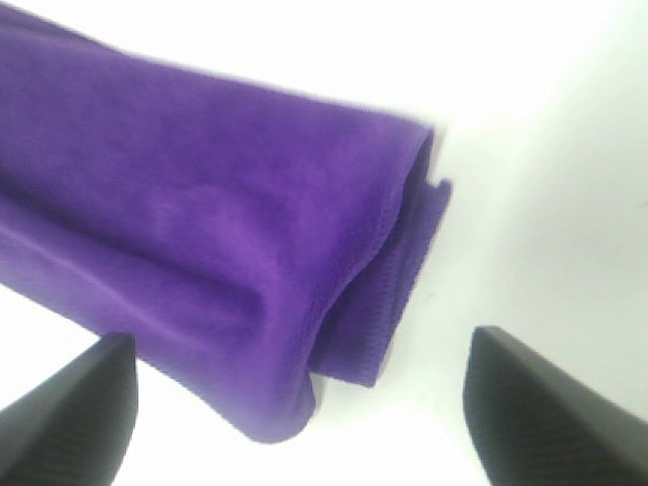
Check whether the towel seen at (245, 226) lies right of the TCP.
no
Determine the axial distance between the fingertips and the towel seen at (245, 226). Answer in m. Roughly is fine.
0.11m
